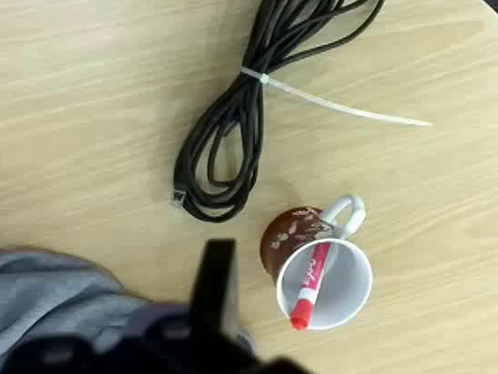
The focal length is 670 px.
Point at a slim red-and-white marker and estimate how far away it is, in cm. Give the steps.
Location: (306, 300)
Opposite edges: (296, 328), (323, 242)
Size in pixels = sqrt((323 - 296)^2 + (328 - 242)^2) = 90 px
Actual size ≈ 8.5 cm
Depth = focal length * actual size / size in pixels = 670 * 8.5 / 90 = 63.3 cm
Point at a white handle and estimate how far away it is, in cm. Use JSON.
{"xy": [350, 200], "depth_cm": 62.6}
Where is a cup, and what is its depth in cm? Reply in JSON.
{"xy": [306, 227], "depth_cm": 64.1}
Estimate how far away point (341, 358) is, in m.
0.77
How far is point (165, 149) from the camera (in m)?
0.64
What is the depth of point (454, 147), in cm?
70.9
